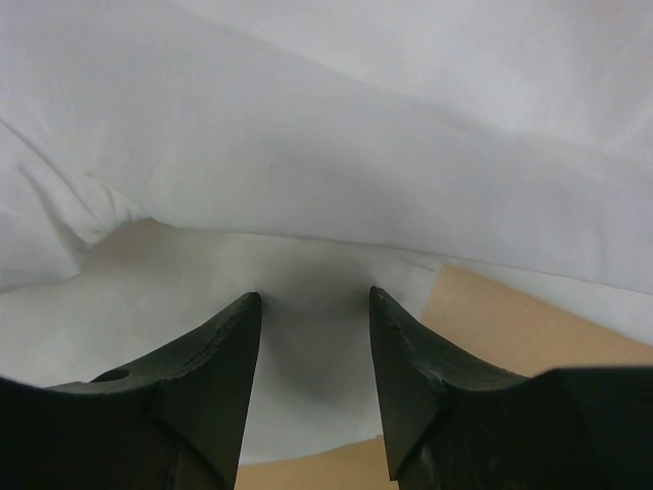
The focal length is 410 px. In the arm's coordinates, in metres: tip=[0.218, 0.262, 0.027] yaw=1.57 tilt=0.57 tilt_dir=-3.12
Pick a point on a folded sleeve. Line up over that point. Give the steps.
Folded sleeve: at (306, 347)
Where the gripper would land: (314, 299)
Gap right in the picture ≈ -0.003 m
Gap up in the picture ≈ -0.021 m
Picture right, in the arm's axes = (cos(yaw), sin(yaw)) = (cos(1.57), sin(1.57)) = (0.001, 1.000)
Picture up, in the arm's axes = (-sin(yaw), cos(yaw)) = (-1.000, 0.001)
Move = gap right × picture right + gap up × picture up = -0.003 × (0.001, 1.000) + (-0.021) × (-1.000, 0.001) = (0.021, -0.003) m
Goal = tip + move = (0.218, 0.262) + (0.021, -0.003) = (0.239, 0.259) m
Distance to move = √(0.021² + (-0.003)²) = 0.021 m
Already lined up (within 0.02 m)? 0.021 ≥ 0.02, so no
